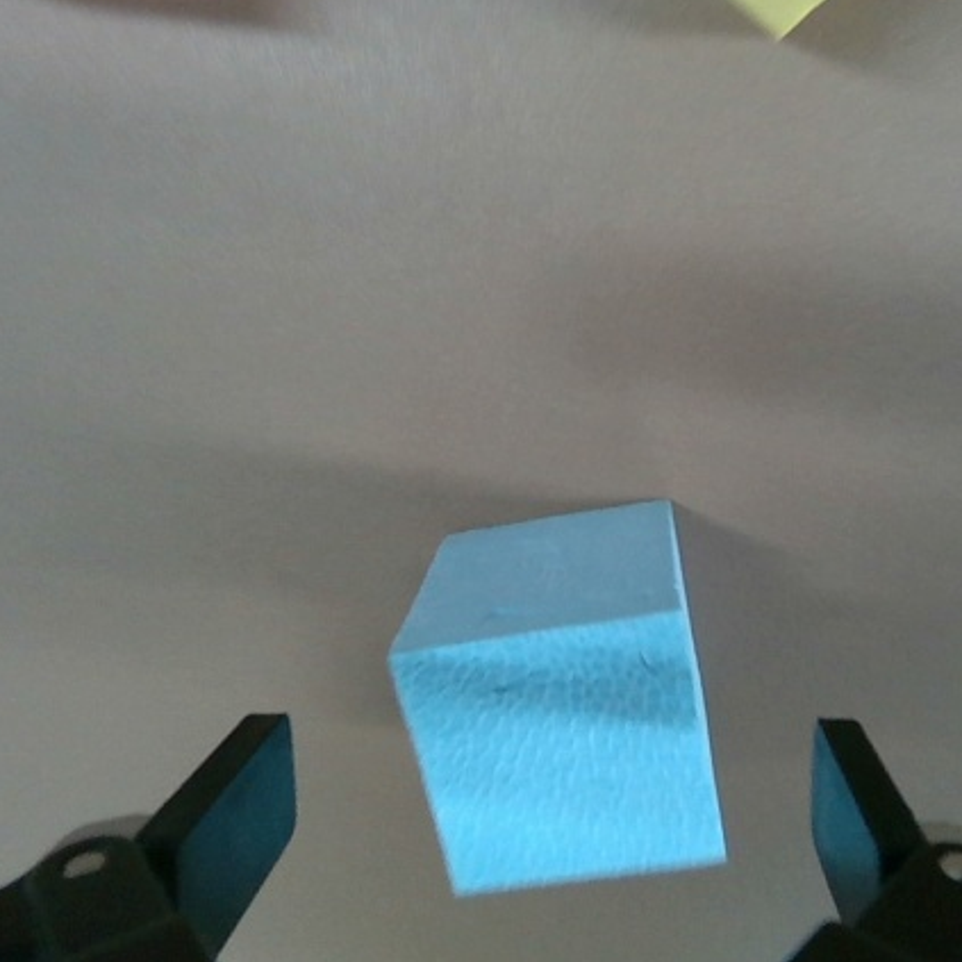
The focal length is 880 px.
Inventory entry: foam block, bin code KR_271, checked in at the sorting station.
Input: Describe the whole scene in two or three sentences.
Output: A light blue block with a dimpled, foam-like front face sits in the lower middle of the view, with dark gripper fingers on either side. The corner of a yellow object peeks in at the top right. Soft shadows fall across the scene.
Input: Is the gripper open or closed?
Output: It is open.
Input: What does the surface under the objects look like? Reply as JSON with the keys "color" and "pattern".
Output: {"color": "grey", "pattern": "plain"}
Input: Compute the distance from the fingertips to the blue cube at <556, 724>.
Output: 1.4 centimetres
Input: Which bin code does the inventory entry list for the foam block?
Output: The bin code listed for the foam block is KR_271.
